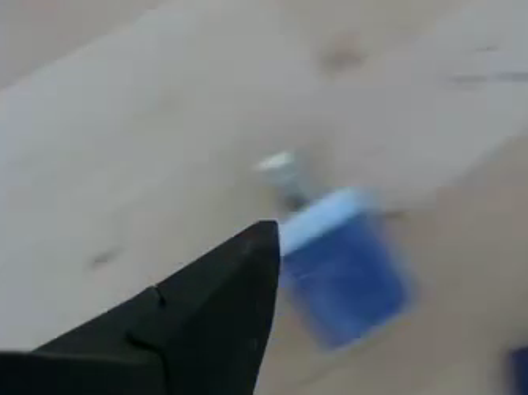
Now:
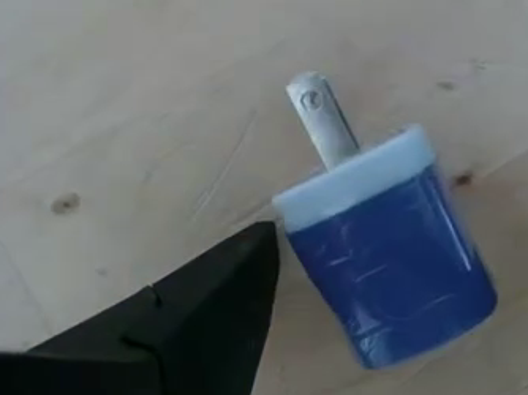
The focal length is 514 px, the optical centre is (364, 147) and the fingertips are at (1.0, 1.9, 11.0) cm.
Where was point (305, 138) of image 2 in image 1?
[275, 193]
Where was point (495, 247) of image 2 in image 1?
[423, 258]
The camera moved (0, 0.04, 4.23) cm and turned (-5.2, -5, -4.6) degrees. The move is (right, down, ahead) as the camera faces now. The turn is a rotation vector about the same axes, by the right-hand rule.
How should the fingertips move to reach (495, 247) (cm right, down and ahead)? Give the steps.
In image 1: (423, 258)
Lens distortion: small
With the camera's turn undone = (423, 258) rotated by (5.2, 5, 4.6) degrees = (460, 217)
Shift in x = 460 - 495 = -35 px
Pixels from centre = 460 - 364 = 96 px
Depth = (focal length * move right - pixels from centre * move ahead) / shift = (514 * 0 - 96 * 4.23) / (-35) = (0 - 406.08) / (-35) = -406.08 / (-35) = 11.6 cm
Right of the camera = (x - centre x) * depth / focal length = (495 - 364) * 11.6 / 514 = 3.0 cm
Down from the camera = (y - centre y) * depth / focal length = (247 - 147) * 11.6 / 514 = 2.3 cm
From the fingertips = (right, down, depth) - fingertips = (3.0, 2.3, 11.6) - (1.0, 1.9, 11.0) = (2.0, 0.4, 0.6) cm
Is that point where the fingertips would close? yes
